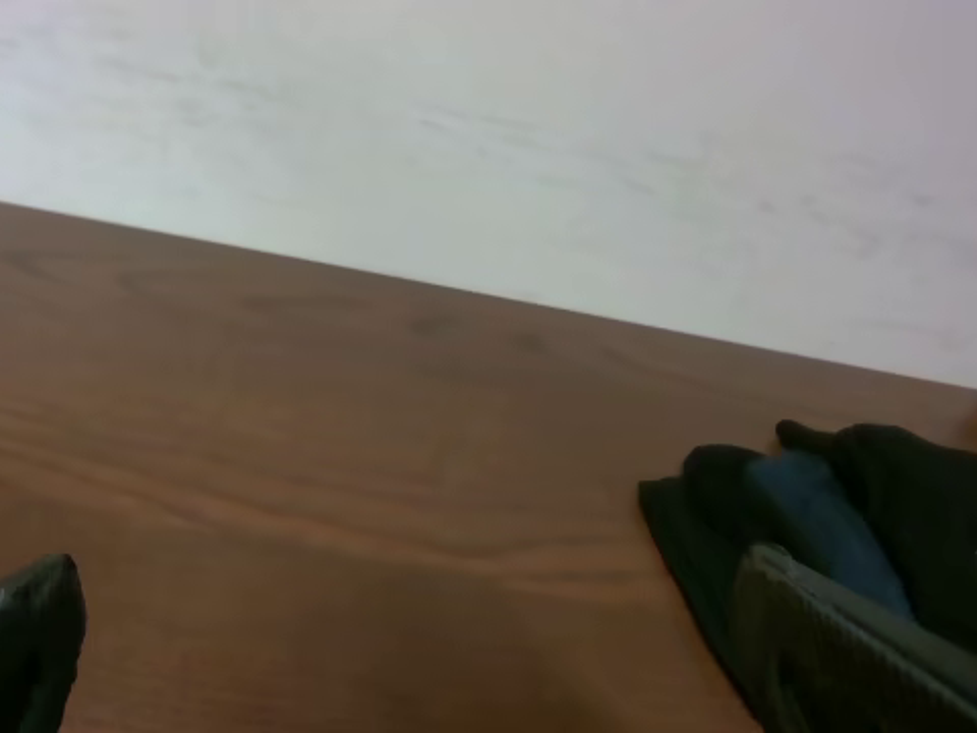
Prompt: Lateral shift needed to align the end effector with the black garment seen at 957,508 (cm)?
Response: right 31.4

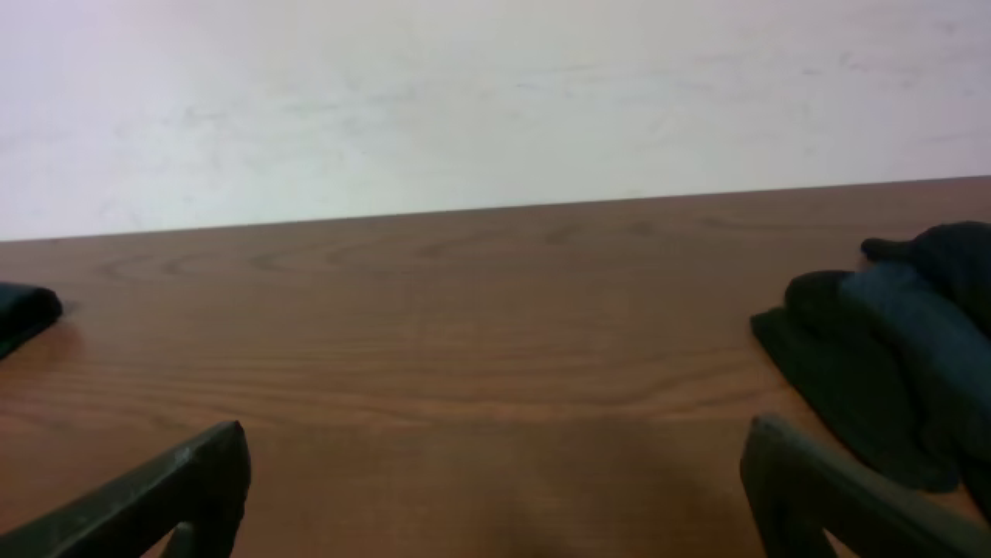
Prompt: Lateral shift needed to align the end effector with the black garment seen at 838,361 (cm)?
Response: right 21.8

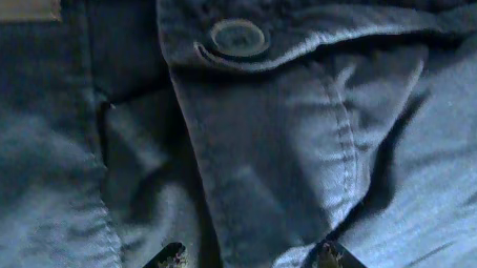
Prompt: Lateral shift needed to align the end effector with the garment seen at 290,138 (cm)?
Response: right 1.1

